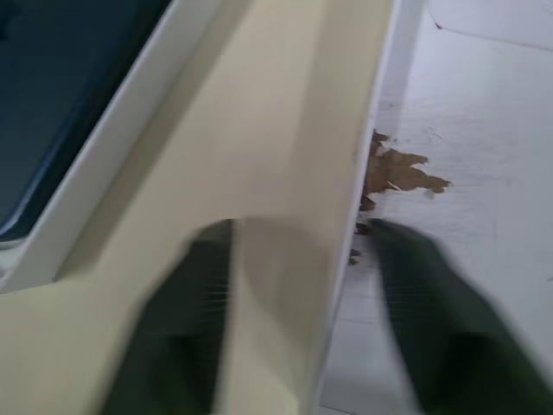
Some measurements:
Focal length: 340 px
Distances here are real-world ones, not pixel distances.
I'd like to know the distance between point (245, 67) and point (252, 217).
~0.056 m.
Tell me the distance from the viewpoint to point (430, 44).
~0.122 m.
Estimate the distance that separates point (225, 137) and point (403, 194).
~0.063 m.
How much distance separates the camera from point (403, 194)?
~0.113 m.
